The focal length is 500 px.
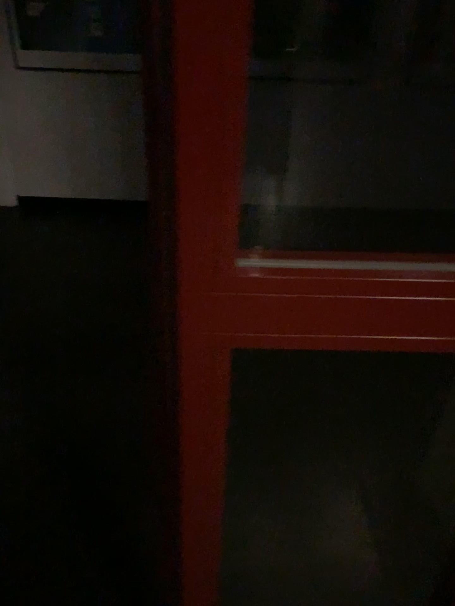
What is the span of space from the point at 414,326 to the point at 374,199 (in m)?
2.95

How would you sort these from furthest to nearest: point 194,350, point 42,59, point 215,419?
point 42,59, point 215,419, point 194,350

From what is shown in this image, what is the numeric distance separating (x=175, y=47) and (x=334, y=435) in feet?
5.24

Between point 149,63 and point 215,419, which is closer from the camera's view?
point 149,63

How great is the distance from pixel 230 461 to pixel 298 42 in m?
2.29

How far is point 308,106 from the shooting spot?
9.81ft

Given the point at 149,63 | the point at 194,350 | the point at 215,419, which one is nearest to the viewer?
the point at 149,63

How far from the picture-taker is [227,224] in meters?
0.47

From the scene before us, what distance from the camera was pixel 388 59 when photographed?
2859 mm

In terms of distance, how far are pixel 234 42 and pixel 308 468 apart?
1.50 meters

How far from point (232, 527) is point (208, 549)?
772 millimetres

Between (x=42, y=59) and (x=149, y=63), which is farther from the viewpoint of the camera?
(x=42, y=59)

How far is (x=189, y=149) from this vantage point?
1.40 feet

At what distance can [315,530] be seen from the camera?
146cm

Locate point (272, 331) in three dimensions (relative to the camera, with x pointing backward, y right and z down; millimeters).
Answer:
(-534, 49, 37)

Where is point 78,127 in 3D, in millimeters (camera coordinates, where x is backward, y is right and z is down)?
(-3035, -894, -1018)

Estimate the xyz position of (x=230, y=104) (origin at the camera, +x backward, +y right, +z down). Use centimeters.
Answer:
(-40, 0, -15)

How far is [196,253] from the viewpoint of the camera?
0.48 meters

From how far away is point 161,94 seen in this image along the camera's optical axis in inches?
17.3

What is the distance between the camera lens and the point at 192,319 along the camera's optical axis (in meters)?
0.52

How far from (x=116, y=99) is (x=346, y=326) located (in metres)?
2.79

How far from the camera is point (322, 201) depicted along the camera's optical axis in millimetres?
3291
